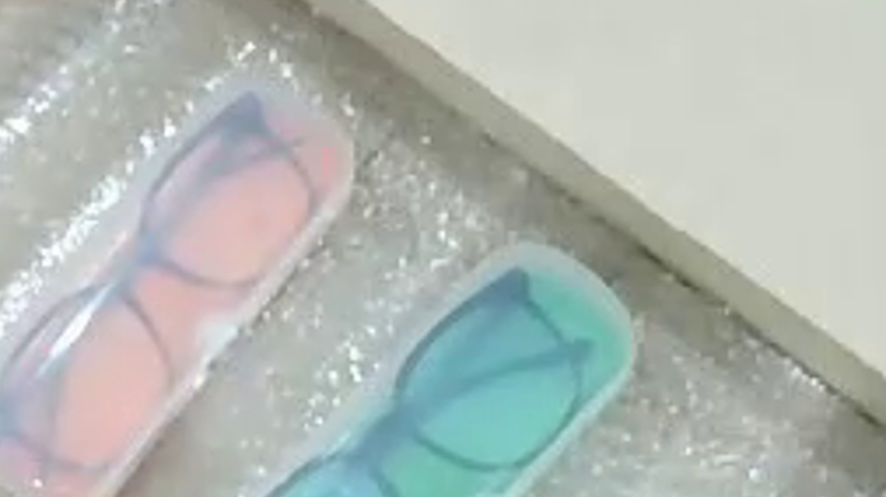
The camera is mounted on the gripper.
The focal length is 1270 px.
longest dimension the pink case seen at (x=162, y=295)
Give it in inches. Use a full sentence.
The overall length of the pink case seen at (x=162, y=295) works out to 6.8 inches.
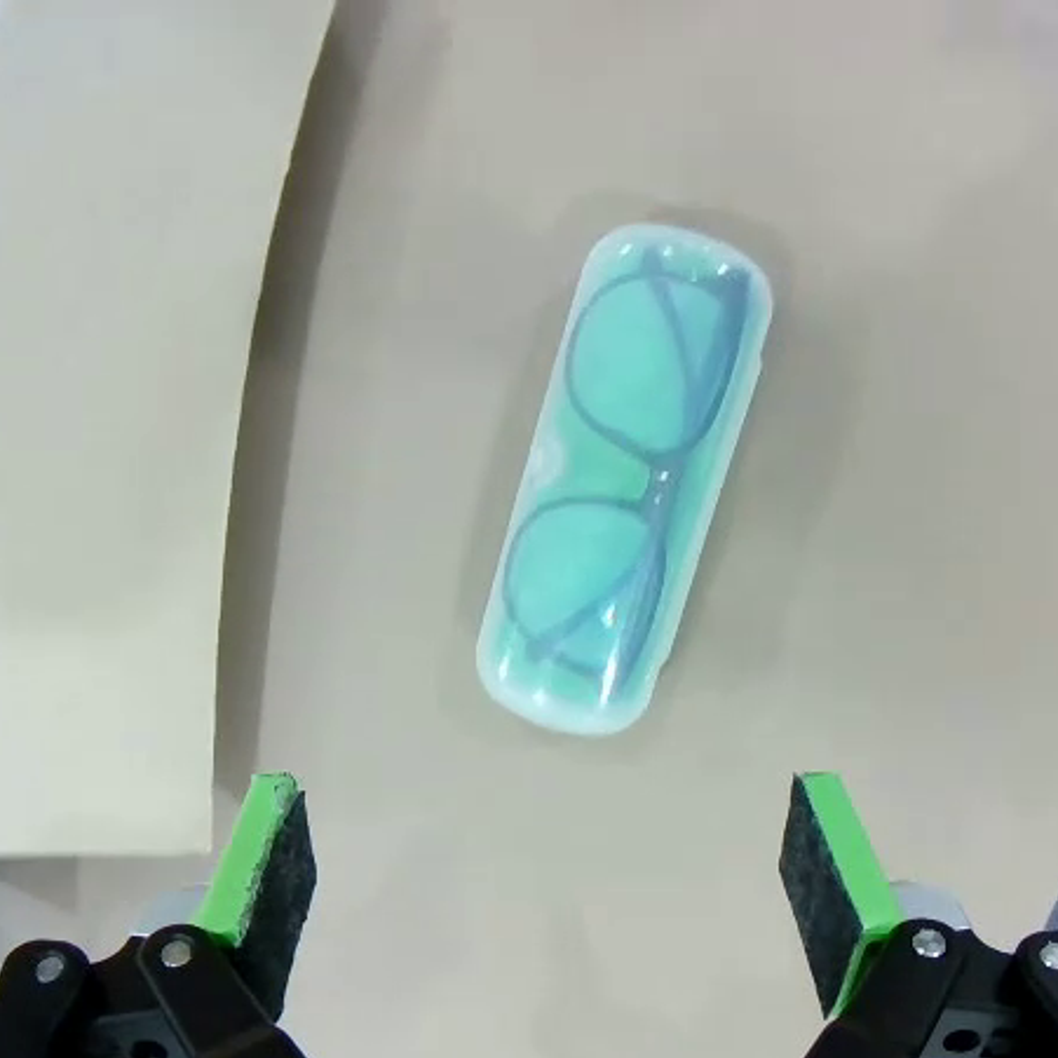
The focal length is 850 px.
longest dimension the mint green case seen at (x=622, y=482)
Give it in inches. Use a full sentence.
The overall length of the mint green case seen at (x=622, y=482) works out to 6.5 inches.
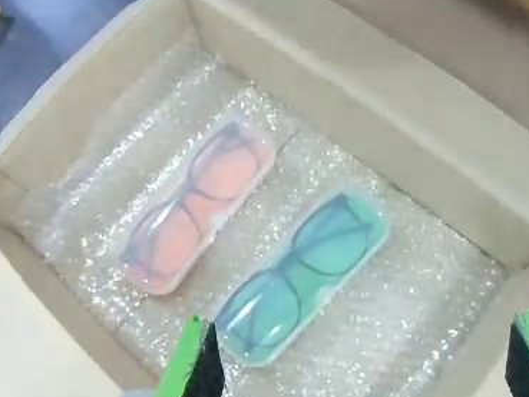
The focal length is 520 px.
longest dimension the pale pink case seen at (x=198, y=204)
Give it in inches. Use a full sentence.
The overall length of the pale pink case seen at (x=198, y=204) works out to 6.6 inches.
